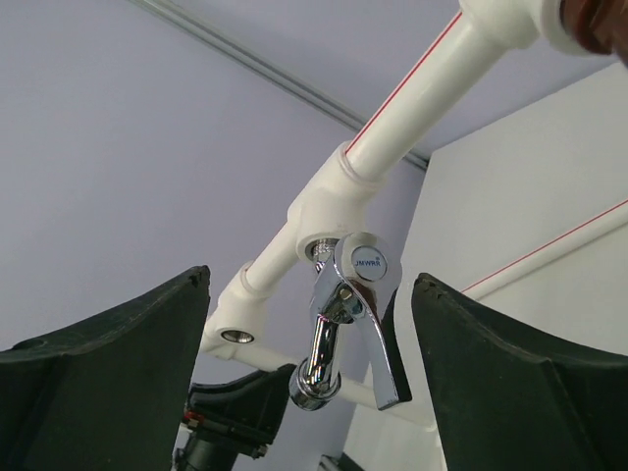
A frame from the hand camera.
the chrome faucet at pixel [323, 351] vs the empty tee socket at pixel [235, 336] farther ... The empty tee socket
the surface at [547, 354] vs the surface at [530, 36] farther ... The surface at [530, 36]
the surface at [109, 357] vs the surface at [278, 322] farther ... The surface at [278, 322]
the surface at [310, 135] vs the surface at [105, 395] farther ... The surface at [310, 135]
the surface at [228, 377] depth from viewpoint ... 76.0cm
